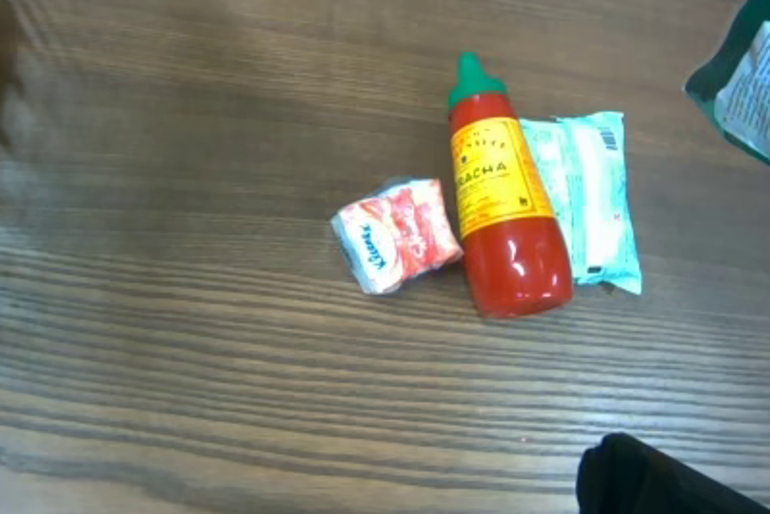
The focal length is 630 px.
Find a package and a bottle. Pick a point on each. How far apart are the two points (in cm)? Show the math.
Package: at (395, 231), depth ~ 37.6 cm
Bottle: at (518, 270), depth ~ 35.9 cm
Gap across the image ~ 7.2 cm
Depth gap = 37.6 - 35.9 = 1.7 cm
Distance = sqrt(gap across the image**2 + depth gap**2) = sqrt(7.2**2 + 1.7**2) = 7.4 cm
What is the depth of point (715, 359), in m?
0.43
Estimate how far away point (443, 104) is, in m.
0.44
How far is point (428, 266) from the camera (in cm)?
38.2
